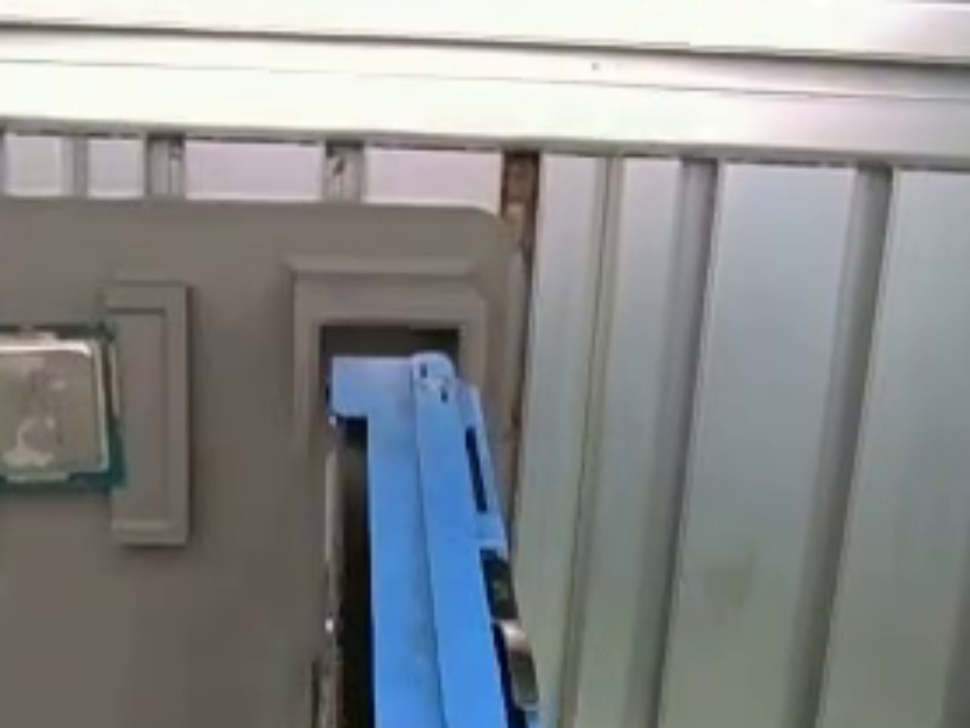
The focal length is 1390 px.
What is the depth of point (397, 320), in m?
0.299
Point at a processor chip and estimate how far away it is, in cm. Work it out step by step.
Location: (29, 390)
Edges: (31, 332), (35, 486)
Span in the image = √((35 − 31)² + (486 − 332)²) = 154 px
Physical span ≈ 3.4 cm
Distance = focal length × physical span ÷ span in the image = 1390 × 3.4 ÷ 154 = 30.7 cm
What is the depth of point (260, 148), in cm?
30.9
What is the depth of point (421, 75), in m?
0.306
